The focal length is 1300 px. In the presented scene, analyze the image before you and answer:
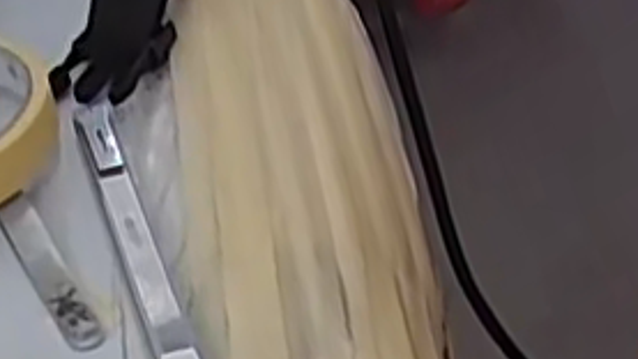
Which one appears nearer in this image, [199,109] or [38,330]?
[38,330]

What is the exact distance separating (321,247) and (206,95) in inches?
2.96

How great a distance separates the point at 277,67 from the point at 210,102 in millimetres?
29

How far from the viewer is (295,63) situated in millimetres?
416

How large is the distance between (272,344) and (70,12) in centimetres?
23.6

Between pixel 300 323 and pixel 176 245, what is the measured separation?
4.7 cm

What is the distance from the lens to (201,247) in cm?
34.9

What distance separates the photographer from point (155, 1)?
0.43 meters

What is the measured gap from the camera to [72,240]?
358mm

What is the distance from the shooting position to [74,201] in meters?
0.37

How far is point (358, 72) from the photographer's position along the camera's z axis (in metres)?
0.42

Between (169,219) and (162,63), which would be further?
(162,63)

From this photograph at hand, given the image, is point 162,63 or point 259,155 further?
point 162,63

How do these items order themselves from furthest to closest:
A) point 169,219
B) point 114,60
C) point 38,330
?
point 114,60 → point 169,219 → point 38,330

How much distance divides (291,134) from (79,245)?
7.0 cm

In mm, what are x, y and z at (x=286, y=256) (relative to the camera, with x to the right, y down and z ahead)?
(-9, 20, 341)

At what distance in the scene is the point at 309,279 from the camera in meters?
0.34

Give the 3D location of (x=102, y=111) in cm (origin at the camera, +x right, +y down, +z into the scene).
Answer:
(-6.6, -2.1, 39.5)

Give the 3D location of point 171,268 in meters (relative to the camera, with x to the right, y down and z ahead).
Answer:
(-0.039, 0.024, 0.346)

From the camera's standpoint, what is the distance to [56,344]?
0.33 metres

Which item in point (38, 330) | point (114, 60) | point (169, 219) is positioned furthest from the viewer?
point (114, 60)

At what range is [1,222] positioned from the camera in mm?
359
